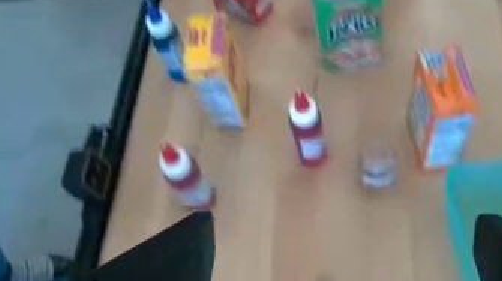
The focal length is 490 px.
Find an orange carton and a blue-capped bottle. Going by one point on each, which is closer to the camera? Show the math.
Orange carton: at (213, 72), depth ≈ 49.5 cm
Blue-capped bottle: at (164, 33), depth ≈ 56.6 cm
Comparison: 49.5 < 56.6
Closer to the camera: orange carton
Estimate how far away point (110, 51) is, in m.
1.854
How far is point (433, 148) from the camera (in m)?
0.489
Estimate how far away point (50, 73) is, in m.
1.833
